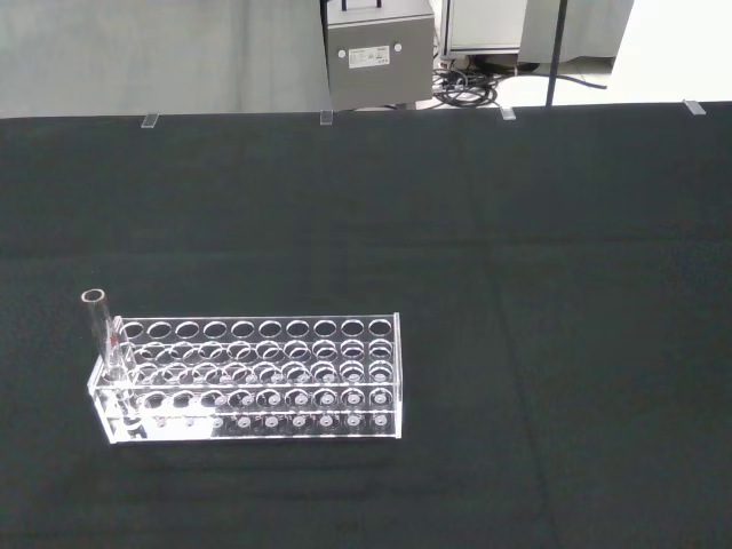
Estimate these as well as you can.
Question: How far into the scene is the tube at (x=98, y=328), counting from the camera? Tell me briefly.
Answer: The z-distance from the camera to the tube at (x=98, y=328) is 54.0 centimetres.

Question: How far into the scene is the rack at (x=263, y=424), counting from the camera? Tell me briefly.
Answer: The z-distance from the camera to the rack at (x=263, y=424) is 61.0 centimetres.

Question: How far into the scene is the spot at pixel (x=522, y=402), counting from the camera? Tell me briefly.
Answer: The z-distance from the camera to the spot at pixel (x=522, y=402) is 63.6 centimetres.

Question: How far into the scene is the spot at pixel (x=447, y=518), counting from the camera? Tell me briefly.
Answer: The z-distance from the camera to the spot at pixel (x=447, y=518) is 54.8 centimetres.

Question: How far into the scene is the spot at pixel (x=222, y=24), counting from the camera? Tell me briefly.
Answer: The z-distance from the camera to the spot at pixel (x=222, y=24) is 188.4 centimetres.

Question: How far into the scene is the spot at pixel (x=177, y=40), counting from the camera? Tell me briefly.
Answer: The z-distance from the camera to the spot at pixel (x=177, y=40) is 185.7 centimetres.

